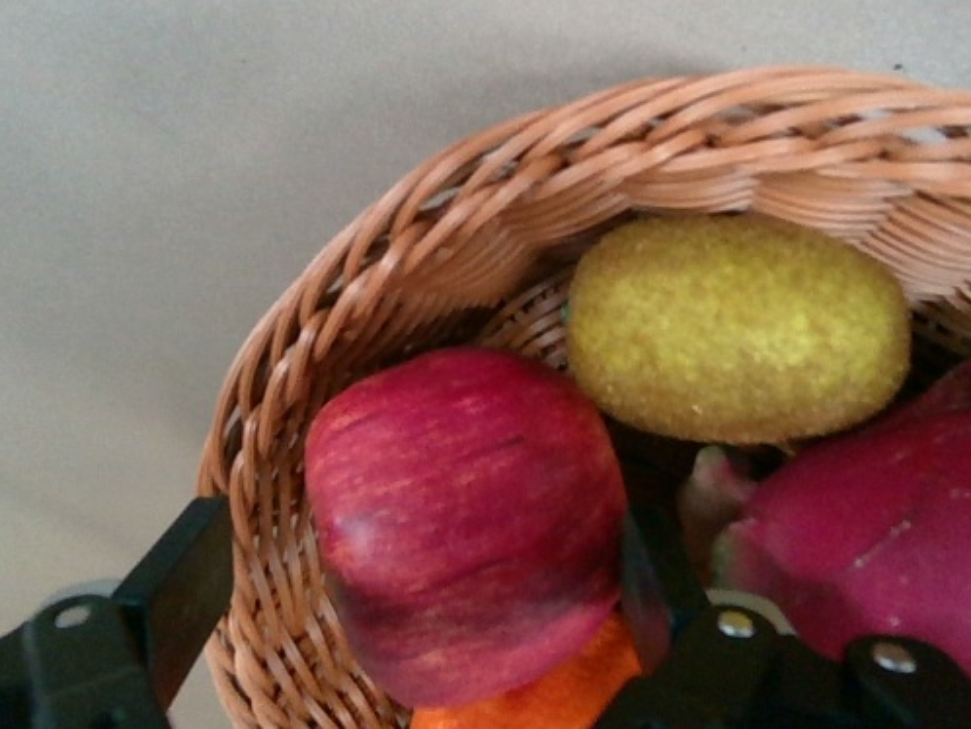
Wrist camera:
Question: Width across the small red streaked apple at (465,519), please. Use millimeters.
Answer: 60 mm

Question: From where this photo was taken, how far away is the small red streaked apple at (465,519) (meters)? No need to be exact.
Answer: 0.14 m

